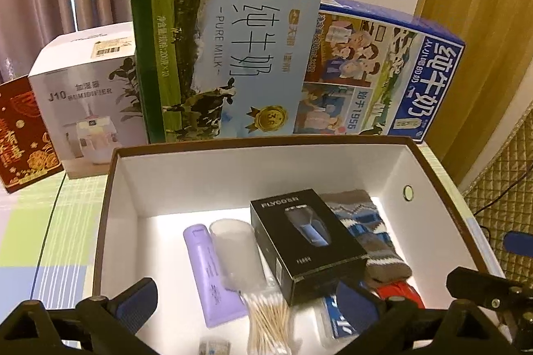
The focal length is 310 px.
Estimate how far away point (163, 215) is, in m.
0.37
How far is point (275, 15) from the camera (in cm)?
27.9
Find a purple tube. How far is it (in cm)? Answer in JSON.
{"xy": [222, 305], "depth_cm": 30.0}
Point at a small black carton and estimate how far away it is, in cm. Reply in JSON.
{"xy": [308, 250], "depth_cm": 27.5}
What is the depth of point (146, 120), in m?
0.36
